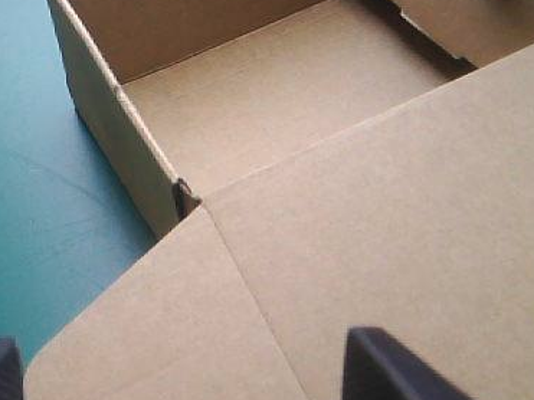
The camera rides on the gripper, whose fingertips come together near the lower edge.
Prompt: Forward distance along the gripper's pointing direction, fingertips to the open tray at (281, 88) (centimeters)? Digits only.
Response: 35.7

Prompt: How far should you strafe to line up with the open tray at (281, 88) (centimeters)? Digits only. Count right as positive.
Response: +7.1

